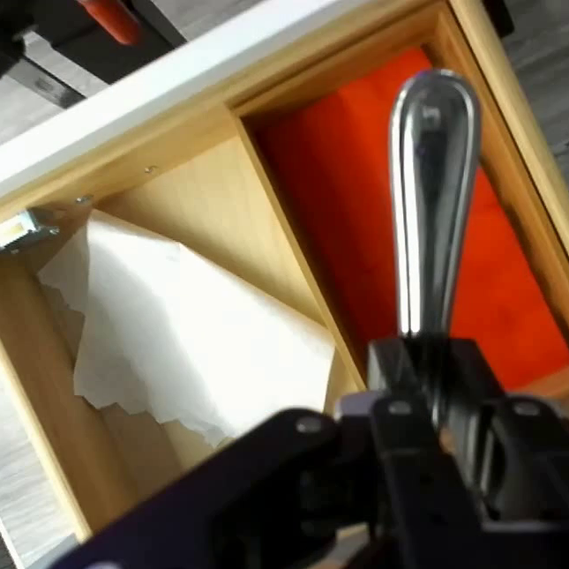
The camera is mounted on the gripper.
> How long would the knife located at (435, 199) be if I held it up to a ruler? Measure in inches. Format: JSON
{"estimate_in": 2.5}
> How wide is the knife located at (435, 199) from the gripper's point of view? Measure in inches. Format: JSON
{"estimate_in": 0.8}
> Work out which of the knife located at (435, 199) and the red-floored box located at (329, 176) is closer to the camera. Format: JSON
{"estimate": "knife"}
